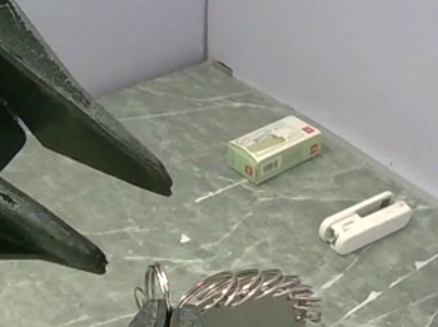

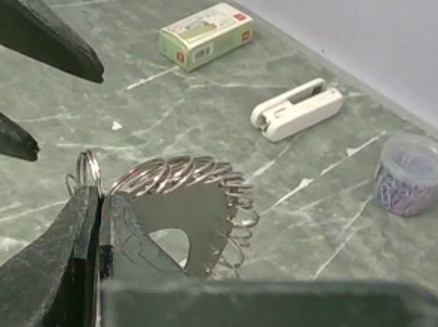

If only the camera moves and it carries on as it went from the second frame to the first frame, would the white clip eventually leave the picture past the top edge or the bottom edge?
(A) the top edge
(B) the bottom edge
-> B
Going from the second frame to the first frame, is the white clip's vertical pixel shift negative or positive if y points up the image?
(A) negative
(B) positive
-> A
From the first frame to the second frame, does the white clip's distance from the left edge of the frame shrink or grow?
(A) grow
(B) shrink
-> B
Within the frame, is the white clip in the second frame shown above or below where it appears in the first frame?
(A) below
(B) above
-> B
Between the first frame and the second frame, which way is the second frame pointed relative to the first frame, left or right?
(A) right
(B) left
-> A
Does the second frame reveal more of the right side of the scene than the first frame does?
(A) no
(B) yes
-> B
